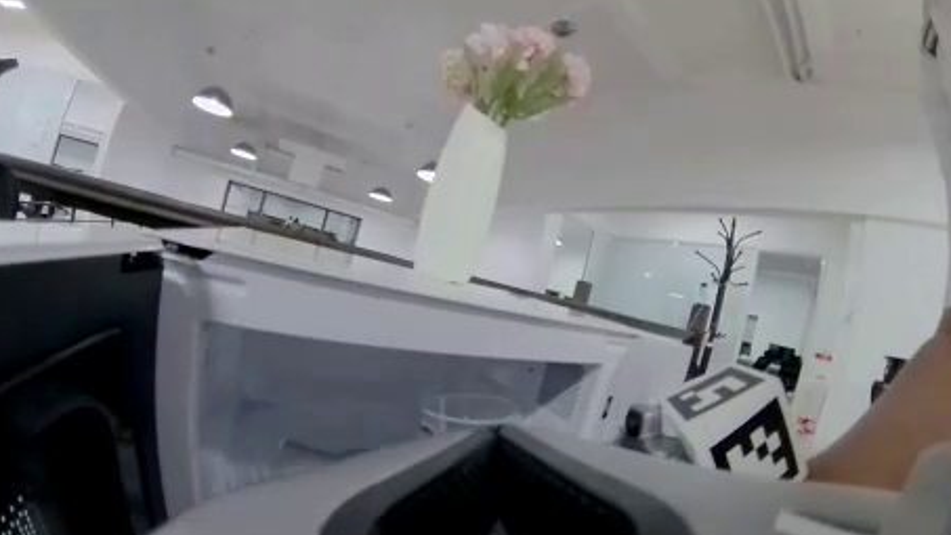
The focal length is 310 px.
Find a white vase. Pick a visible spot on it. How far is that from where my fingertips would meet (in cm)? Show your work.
Where the fingertips would meet: pixel (508, 420), depth ≈ 11.0 cm
White vase: pixel (469, 170), depth ≈ 30.8 cm
Ahead = object depth − fingertip depth = 30.8 − 11.0 = 19.8 cm
Right of the fingertips ≈ -2.6 cm
Down from the fingertips ≈ -15.8 cm
Distance = √(ahead² + right² + down²) = √(19.8² + (-2.6)² + (-15.8)²) = 25.5 cm
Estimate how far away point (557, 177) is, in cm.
404.2
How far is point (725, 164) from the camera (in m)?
2.409
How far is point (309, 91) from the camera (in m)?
4.342
